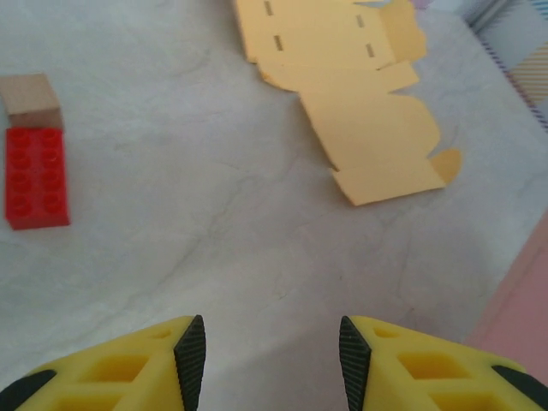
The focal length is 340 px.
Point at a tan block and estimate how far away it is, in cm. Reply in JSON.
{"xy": [31, 98], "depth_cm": 21.5}
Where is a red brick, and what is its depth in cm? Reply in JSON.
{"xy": [36, 175], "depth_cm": 20.5}
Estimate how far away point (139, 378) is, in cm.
6.0
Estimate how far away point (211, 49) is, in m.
0.34
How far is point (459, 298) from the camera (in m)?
0.33
